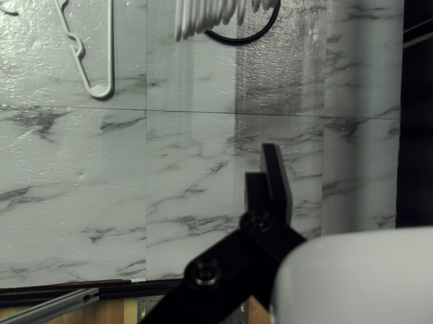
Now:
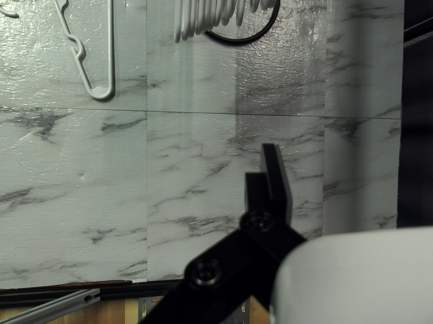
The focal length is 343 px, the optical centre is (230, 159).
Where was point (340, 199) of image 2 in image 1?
[338, 202]
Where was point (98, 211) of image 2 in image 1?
[96, 207]
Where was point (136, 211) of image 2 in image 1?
[134, 208]
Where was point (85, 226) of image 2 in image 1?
[84, 225]
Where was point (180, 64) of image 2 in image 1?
[183, 61]
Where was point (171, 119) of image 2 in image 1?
[173, 116]
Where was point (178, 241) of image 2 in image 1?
[177, 240]
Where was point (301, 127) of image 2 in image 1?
[301, 129]
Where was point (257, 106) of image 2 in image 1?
[258, 106]
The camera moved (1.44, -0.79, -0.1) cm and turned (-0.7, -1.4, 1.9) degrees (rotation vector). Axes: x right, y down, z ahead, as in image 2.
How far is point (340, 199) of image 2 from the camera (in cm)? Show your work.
In image 1: (338, 202)
Lens distortion: small
Corrected for the turn = (338, 202) rotated by (0.7, 1.4, -1.9) degrees = (348, 194)
Parallax in x = 348 − 340 = 8 px, too small to triangulate
Depth by eye ≈ 63.2 cm
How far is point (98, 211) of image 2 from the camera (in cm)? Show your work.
In image 1: (96, 207)
Lens distortion: small
Corrected for the turn = (96, 207) rotated by (0.7, 1.4, -1.9) degrees = (107, 207)
Parallax in x = 107 − 98 = 9 px, too small to triangulate
Depth by eye ≈ 54.2 cm
